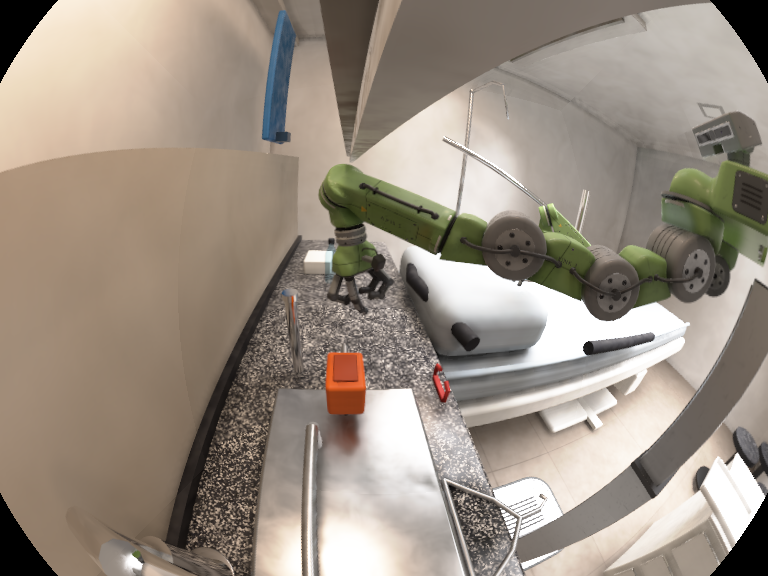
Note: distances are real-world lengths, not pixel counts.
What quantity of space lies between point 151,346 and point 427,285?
852 mm

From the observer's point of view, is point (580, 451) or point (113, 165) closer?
point (113, 165)

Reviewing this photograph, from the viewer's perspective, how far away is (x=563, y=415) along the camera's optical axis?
144.7cm

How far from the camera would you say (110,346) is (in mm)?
202

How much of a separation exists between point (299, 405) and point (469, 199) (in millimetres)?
2460

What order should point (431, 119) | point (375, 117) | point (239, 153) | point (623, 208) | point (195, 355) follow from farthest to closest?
point (623, 208) > point (431, 119) > point (239, 153) > point (195, 355) > point (375, 117)

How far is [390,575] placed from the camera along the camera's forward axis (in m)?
0.210

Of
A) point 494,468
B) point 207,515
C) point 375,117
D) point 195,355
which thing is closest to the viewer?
point 375,117

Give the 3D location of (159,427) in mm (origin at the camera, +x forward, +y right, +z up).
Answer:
(277, -373, -232)

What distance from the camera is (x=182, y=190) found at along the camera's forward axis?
1.205ft

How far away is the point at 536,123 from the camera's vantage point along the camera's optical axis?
2093 mm

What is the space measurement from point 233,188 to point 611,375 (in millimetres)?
1851

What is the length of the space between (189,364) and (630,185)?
494.7cm

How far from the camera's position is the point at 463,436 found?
508 mm

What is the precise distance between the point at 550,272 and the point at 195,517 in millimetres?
728

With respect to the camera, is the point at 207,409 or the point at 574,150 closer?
the point at 207,409

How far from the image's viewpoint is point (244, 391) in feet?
1.831

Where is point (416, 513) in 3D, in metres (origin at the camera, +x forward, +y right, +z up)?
(0.311, 0.052, -0.363)

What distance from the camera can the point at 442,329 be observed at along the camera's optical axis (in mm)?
800

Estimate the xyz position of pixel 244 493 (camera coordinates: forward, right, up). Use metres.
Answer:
(0.330, -0.258, -0.380)

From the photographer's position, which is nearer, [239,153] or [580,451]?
[239,153]

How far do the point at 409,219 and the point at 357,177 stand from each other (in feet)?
0.408

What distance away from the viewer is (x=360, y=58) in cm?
10.1
